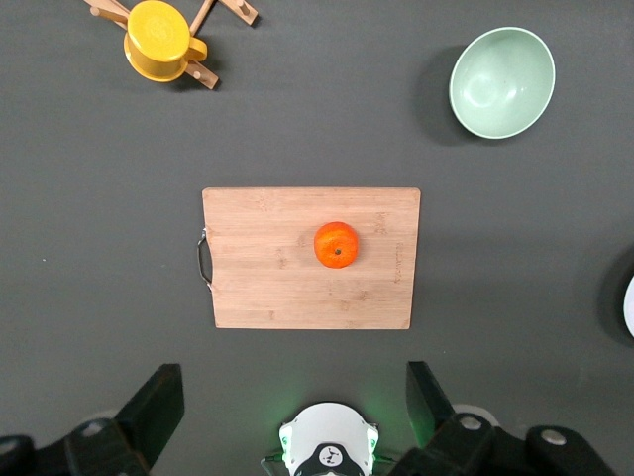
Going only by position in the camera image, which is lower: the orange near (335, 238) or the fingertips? the fingertips
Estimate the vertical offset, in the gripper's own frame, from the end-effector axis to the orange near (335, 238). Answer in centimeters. 3.4 up
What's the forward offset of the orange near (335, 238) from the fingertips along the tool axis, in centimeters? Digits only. 38.0
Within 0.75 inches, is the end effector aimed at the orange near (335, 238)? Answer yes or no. no
